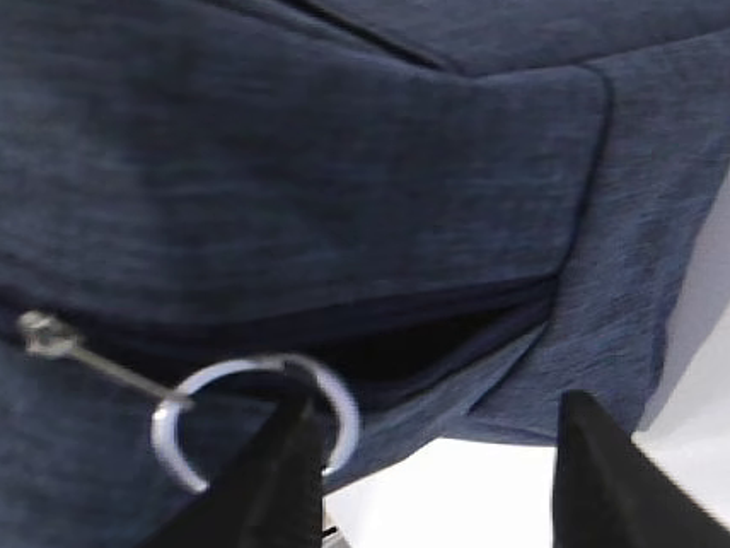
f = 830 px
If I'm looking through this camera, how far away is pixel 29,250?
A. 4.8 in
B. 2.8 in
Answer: A
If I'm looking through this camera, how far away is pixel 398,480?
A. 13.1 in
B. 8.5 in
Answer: A
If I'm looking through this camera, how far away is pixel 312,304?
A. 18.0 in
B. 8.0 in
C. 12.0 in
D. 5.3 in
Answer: D
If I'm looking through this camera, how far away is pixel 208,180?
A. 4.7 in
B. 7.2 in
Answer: A
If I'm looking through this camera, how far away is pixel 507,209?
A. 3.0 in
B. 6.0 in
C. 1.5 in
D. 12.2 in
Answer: B
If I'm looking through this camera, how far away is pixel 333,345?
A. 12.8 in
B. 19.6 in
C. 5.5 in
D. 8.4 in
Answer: C
